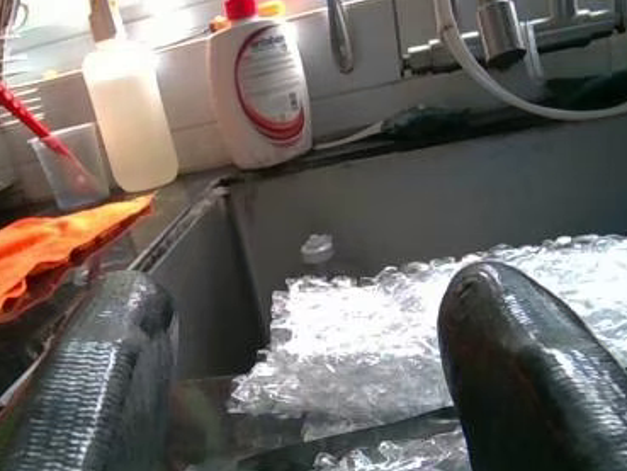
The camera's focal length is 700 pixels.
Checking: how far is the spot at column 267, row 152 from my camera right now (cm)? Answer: 64.1
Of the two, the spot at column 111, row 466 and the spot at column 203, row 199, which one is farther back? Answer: spot at column 203, row 199
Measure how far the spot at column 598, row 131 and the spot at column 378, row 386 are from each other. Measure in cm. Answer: 50.4
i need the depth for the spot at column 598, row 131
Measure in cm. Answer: 60.7
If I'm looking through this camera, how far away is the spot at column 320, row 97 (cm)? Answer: 68.7
